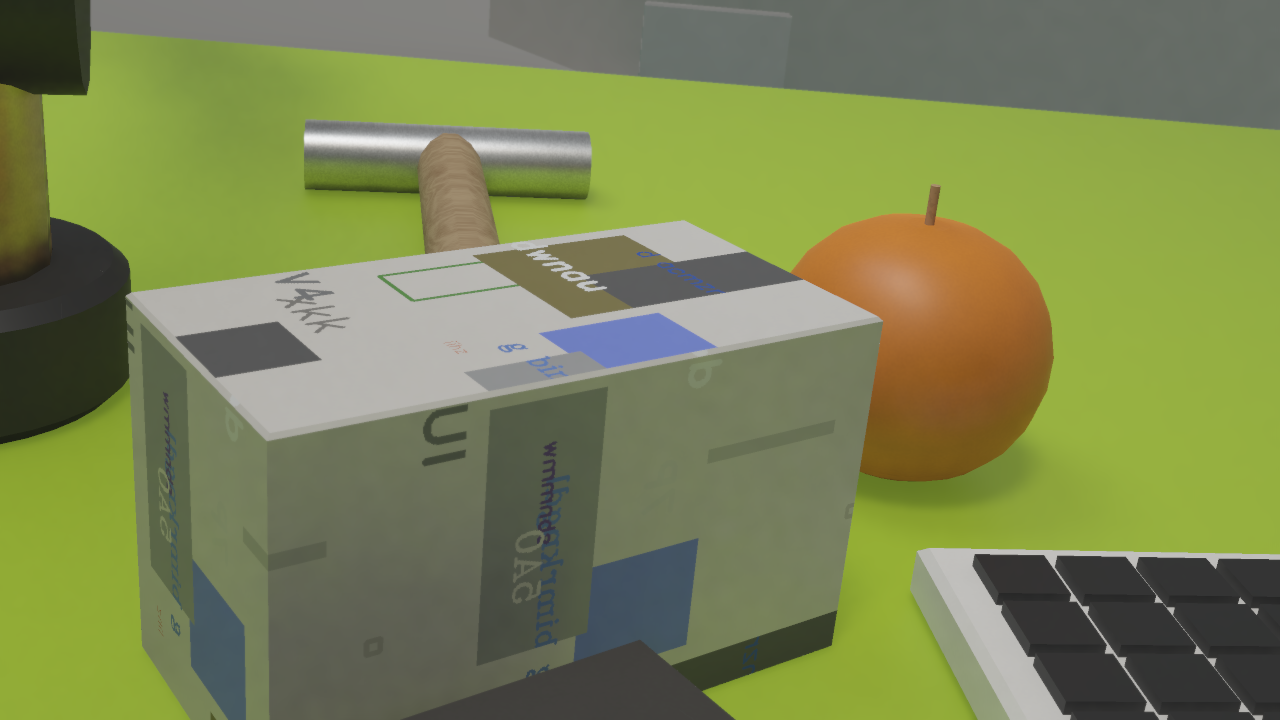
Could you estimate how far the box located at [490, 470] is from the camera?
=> around 251 millimeters
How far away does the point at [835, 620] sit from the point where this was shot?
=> around 320 millimeters
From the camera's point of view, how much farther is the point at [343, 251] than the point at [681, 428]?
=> around 255 millimeters
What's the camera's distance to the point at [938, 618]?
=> around 325 millimeters
